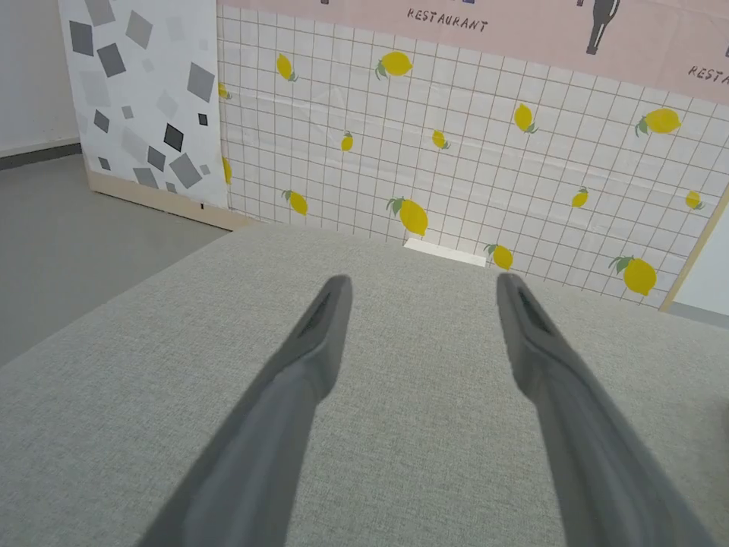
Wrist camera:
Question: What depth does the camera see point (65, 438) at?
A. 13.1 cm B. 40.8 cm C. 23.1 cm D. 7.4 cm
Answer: C

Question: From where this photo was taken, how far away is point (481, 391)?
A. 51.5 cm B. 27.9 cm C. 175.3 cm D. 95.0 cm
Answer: B

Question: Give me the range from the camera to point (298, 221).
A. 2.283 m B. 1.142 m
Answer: B

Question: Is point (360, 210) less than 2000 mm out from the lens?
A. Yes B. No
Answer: A

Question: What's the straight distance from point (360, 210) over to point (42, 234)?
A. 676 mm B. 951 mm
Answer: B

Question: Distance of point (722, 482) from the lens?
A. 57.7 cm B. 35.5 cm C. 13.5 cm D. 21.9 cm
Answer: D

